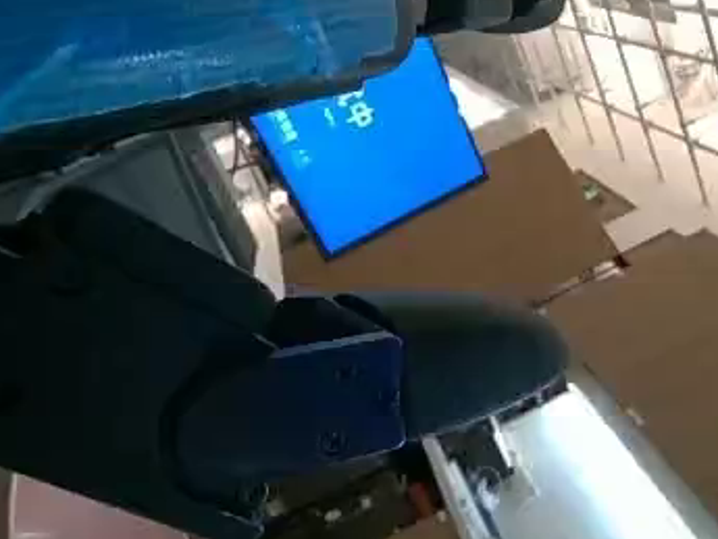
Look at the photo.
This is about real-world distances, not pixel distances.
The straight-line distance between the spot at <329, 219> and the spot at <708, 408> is 1.8 metres.
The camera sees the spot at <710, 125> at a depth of 4.3 metres.
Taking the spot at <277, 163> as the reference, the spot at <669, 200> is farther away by 2.9 metres.
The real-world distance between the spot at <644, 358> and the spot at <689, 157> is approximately 1.8 metres.
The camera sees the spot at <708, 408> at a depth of 2.7 metres.
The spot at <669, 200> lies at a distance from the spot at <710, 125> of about 0.5 metres.
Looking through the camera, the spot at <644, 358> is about 3.1 metres away.
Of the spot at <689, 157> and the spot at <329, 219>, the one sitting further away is the spot at <689, 157>.
